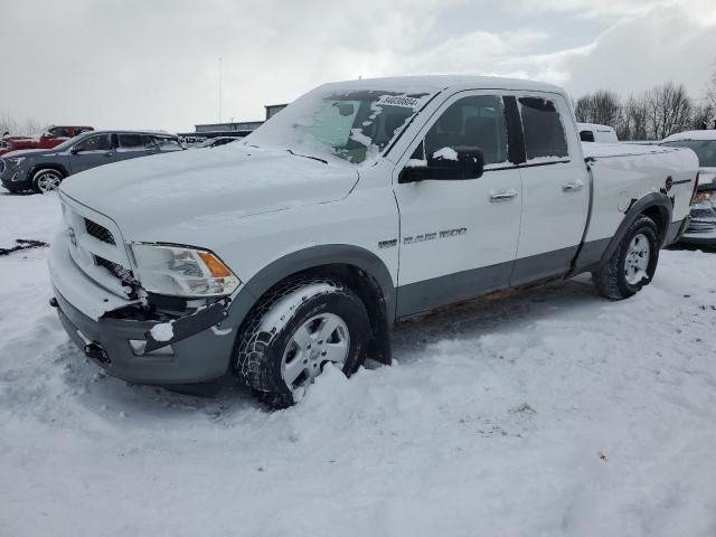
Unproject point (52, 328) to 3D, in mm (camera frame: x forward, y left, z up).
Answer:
(3885, 2150, -421)

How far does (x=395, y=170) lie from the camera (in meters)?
3.21

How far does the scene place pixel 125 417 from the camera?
2910mm

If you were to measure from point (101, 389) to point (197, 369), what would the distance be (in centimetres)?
88

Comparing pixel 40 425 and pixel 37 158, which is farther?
pixel 37 158

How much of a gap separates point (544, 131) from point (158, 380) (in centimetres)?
316

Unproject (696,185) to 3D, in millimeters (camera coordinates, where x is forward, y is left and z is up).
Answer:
(5500, -3367, 829)

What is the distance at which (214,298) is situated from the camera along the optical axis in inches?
103

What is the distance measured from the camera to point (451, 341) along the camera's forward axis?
398 centimetres

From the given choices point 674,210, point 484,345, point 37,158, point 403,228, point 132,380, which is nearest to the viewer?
point 132,380

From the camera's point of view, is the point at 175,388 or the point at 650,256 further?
the point at 650,256

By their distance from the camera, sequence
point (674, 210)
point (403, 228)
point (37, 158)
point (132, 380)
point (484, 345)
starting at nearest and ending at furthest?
point (132, 380)
point (403, 228)
point (484, 345)
point (674, 210)
point (37, 158)

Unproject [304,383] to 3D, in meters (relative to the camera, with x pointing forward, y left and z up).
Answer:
(3.05, 0.29, -0.63)

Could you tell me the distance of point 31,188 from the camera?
12.6m

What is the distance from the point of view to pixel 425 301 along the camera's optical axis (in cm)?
352

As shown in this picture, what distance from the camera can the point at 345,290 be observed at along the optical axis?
3.05 metres

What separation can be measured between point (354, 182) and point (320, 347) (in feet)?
3.06

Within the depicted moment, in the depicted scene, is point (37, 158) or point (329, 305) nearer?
point (329, 305)

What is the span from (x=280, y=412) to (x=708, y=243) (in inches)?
247

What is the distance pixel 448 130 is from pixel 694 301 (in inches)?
121

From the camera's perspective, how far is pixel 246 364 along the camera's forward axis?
279cm

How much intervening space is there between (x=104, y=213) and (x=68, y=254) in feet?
2.51

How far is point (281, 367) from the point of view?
2.86 m
